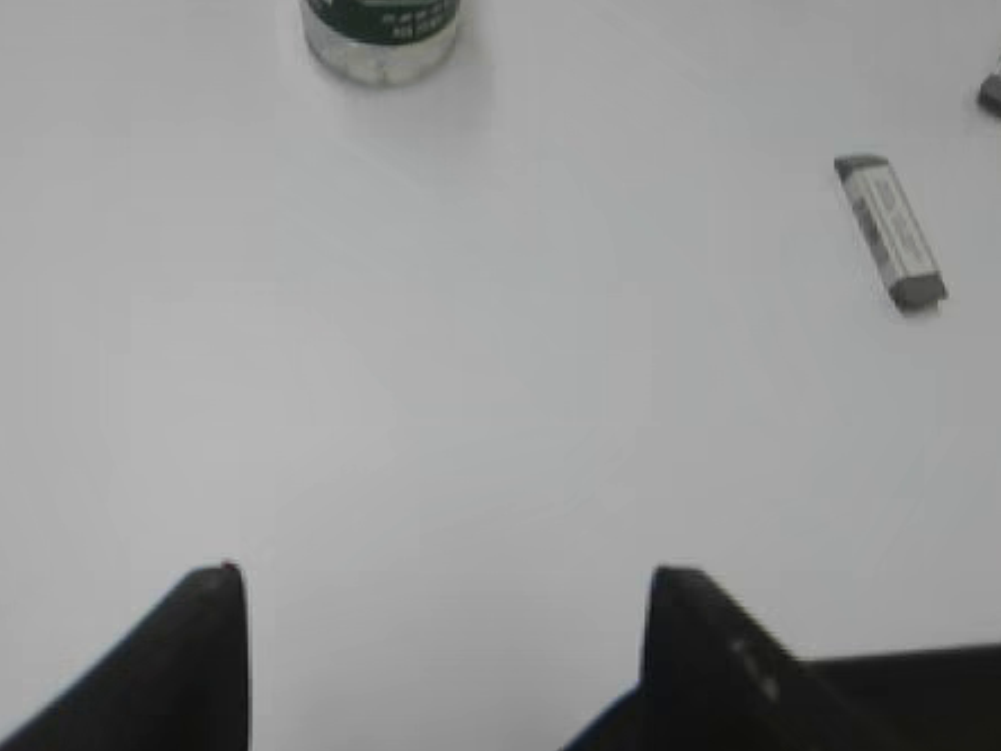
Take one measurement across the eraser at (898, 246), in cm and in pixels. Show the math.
Physical size ≈ 6.2 cm
Opposite edges: (860, 156), (925, 308)
Size in pixels = √((925 − 860)² + (308 − 156)²) = 165 px
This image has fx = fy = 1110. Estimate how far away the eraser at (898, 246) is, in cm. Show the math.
Distance = focal length × physical size / size in pixels = 1110 × 6.2 / 165 = 41.7 cm
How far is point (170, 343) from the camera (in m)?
0.36
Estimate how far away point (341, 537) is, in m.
0.34
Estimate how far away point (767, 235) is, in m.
0.40
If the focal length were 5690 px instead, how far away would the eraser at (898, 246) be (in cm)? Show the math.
Distance = focal length × physical size / size in pixels = 5690 × 6.2 / 165 = 213.8 cm
